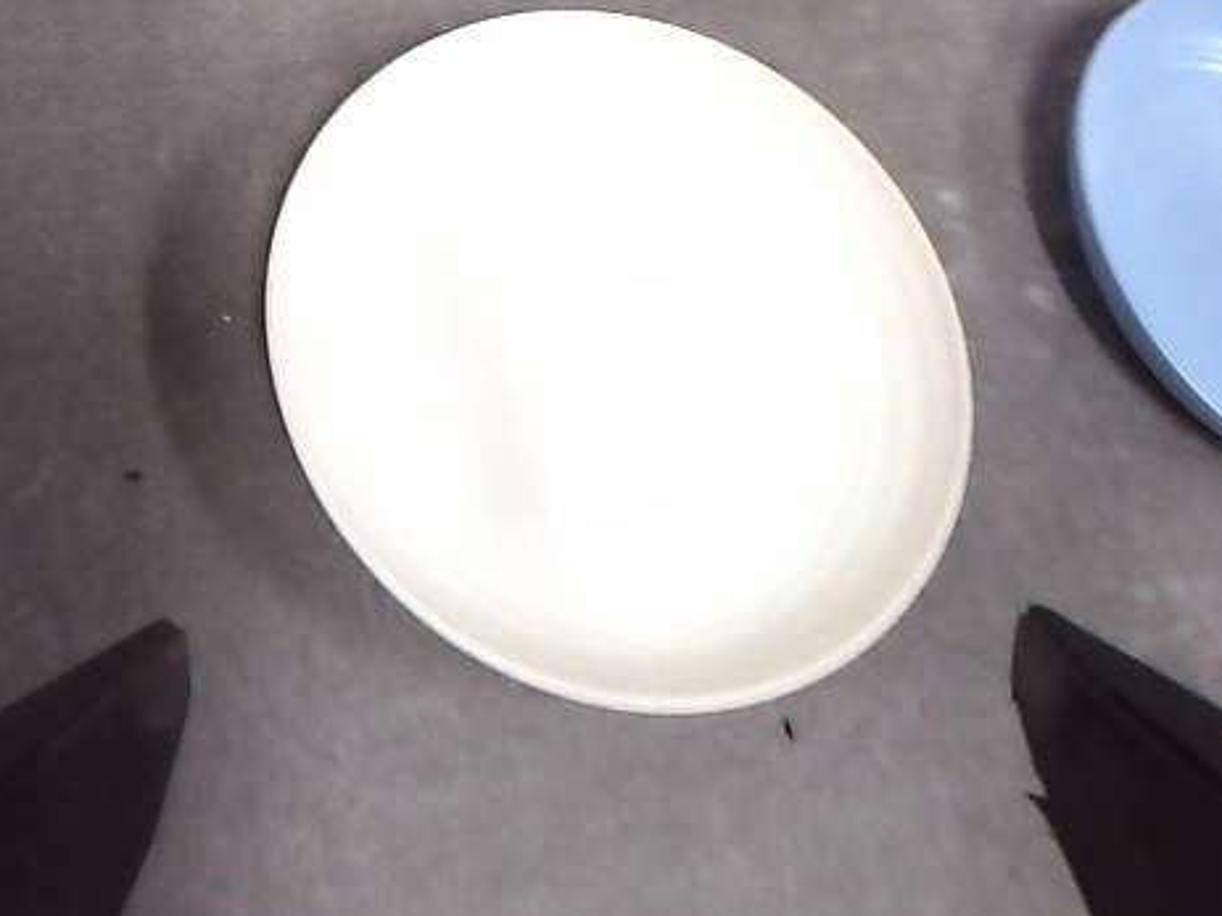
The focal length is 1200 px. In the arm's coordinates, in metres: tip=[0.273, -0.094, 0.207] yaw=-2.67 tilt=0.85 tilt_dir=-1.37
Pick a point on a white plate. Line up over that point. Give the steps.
White plate: at (618, 360)
Spot straight below the gripper: (383, 817)
Error right in the image ≈ 0.056 m
Error up in the image ≈ 0.122 m
Image right, in the arm's axes = (cos(yaw), sin(yaw)) = (cos(-2.67), sin(-2.67)) = (-0.891, -0.454)
Image up, in the arm's axes = (-sin(yaw), cos(yaw)) = (0.454, -0.891)
Move = error right · image right + error up · image up = 0.056 · (-0.891, -0.454) + 0.122 · (0.454, -0.891) = (0.005, -0.134) m
Goal = tip + move = (0.273, -0.094) + (0.005, -0.134) = (0.278, -0.228) m
Distance to move = √(0.005² + (-0.134)²) = 0.134 m
Already lined up (within 0.02 m)? 0.134 ≥ 0.02, so no
